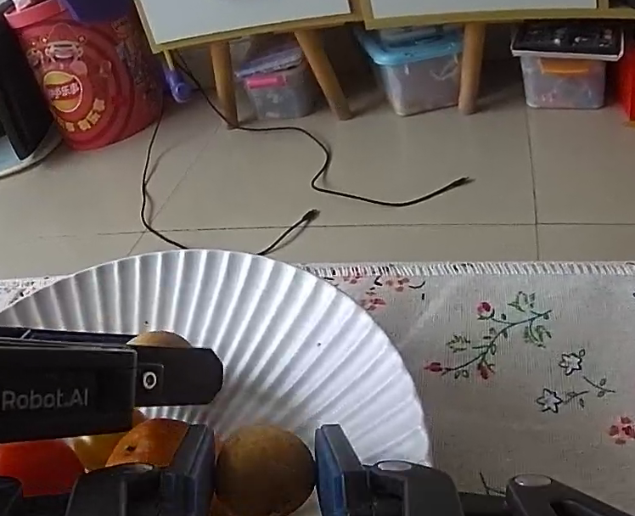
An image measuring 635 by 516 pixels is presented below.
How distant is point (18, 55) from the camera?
115.4cm

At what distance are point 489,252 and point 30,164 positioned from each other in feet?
3.226

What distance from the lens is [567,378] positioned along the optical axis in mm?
209

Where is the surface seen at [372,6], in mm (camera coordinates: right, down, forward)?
(90, -392, 930)

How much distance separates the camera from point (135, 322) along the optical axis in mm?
233

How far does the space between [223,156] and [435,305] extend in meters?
0.893

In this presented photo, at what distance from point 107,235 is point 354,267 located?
2.641 feet

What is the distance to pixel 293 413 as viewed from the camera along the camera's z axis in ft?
0.623

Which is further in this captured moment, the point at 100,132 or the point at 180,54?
the point at 100,132

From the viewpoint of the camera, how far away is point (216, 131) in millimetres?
1173

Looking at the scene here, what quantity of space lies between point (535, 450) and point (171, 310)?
0.140 meters

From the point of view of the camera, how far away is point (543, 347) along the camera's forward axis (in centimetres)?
22.1

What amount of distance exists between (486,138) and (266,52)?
1.362 ft

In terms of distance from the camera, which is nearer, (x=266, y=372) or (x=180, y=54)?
(x=266, y=372)

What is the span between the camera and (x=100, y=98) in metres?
1.197

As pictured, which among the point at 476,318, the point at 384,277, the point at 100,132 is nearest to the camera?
the point at 476,318

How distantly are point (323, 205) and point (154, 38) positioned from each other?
0.441 metres

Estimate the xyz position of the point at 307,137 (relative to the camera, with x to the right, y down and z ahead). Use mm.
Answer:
(-15, -210, 1085)

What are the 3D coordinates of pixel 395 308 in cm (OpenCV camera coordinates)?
(3.1, 2.0, 24.9)

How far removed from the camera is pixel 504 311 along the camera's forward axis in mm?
237

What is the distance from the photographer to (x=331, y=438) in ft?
0.400

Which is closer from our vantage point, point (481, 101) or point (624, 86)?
point (624, 86)

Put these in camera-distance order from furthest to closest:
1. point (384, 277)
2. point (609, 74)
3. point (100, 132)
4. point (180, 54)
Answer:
point (100, 132)
point (180, 54)
point (609, 74)
point (384, 277)
